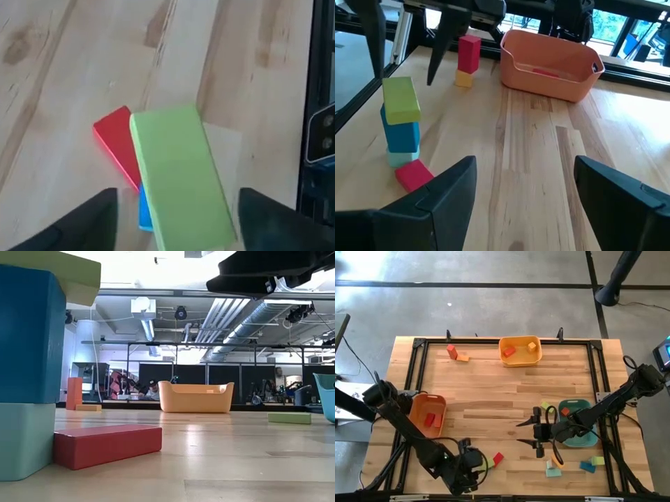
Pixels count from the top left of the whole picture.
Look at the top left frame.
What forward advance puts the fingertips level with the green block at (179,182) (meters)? 0.010
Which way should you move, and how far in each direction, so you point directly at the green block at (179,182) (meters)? 0.000 to the left / 0.004 up
